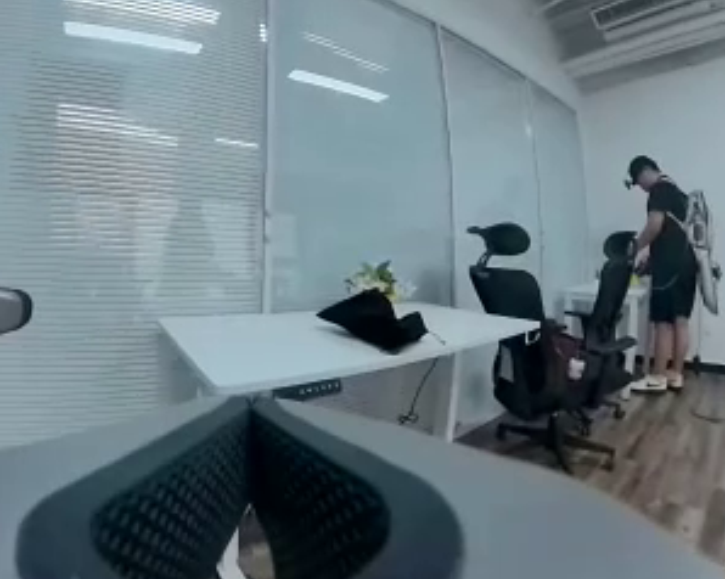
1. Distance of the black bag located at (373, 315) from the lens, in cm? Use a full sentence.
In this image, the depth of the black bag located at (373, 315) is roughly 100.5 centimetres.
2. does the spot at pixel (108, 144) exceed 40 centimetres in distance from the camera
Yes
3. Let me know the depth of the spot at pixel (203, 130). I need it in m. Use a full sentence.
From where the picture was taken, the spot at pixel (203, 130) is about 1.108 metres away.
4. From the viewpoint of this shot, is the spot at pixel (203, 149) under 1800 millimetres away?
Yes
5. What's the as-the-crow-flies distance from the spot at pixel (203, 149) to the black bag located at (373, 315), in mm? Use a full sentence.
The distance separating the spot at pixel (203, 149) and the black bag located at (373, 315) is roughly 796 millimetres.
